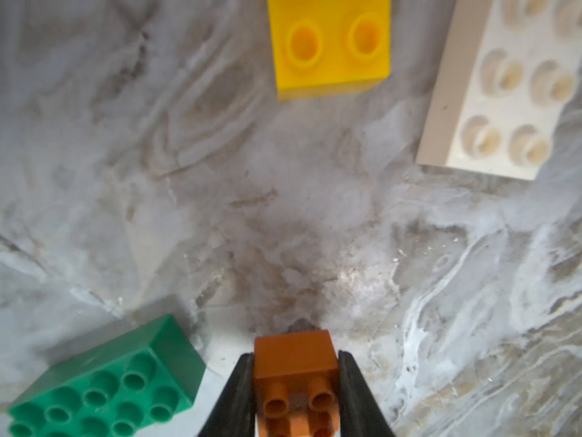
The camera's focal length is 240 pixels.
point 206,44 distance from lens (cm) = 8.4
3D dist point 368,352 to point 172,64 (cm) = 13.8
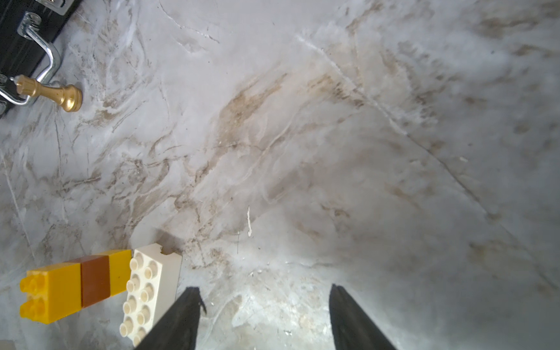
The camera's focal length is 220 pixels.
point 78,273 distance from lens (cm) = 15.3
3D dist point 252,273 to point 104,60 (cm) = 25.5
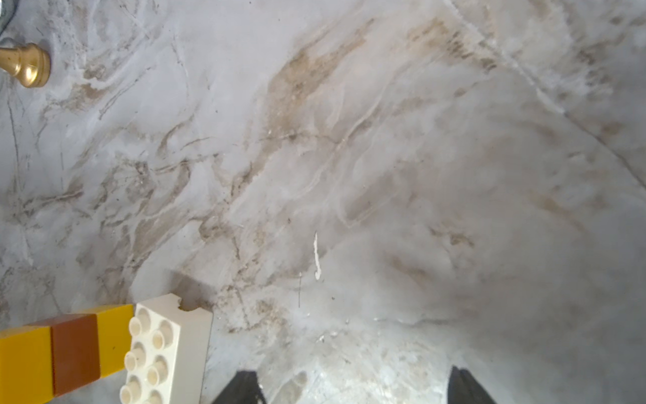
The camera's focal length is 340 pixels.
point 486,17 distance from lens (cm) = 11.2
3D dist point 486,17 to point 347,332 (cm) = 12.3
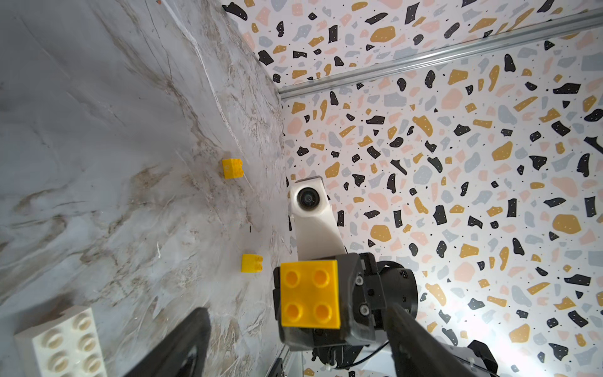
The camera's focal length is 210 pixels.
point 142,300 distance from lens (cm) = 21.8
3D dist point 321,146 to point 487,159 (cm) = 51.5
